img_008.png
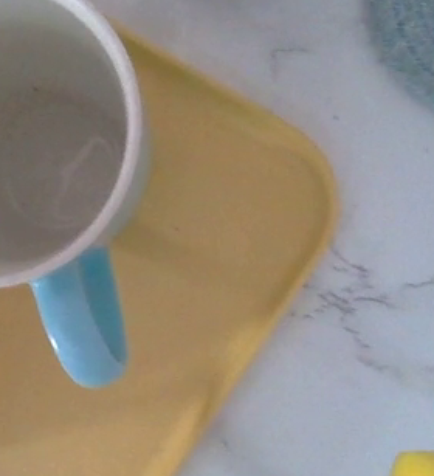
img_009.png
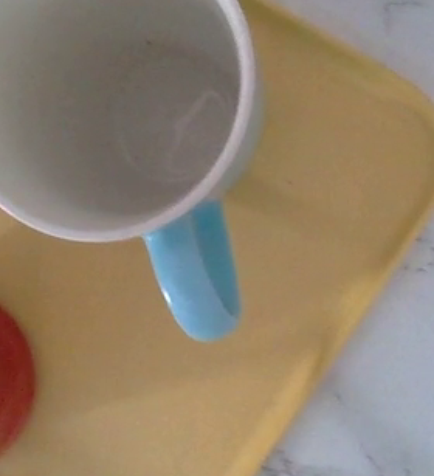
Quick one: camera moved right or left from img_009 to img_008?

right

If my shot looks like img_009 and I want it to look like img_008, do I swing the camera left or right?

right

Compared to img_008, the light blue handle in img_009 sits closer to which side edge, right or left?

right

